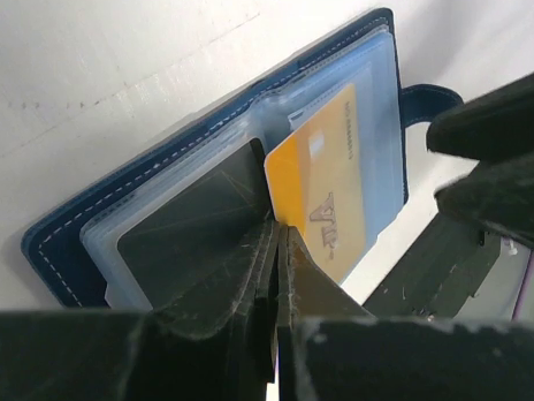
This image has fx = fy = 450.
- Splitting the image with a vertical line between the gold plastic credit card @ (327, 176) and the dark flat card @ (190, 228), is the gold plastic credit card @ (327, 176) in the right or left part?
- Right.
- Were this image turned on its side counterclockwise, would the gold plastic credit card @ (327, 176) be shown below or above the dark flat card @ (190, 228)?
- Above.
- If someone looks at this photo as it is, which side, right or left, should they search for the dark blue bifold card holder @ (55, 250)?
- Left.
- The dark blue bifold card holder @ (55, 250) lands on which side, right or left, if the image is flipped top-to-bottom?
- Left.
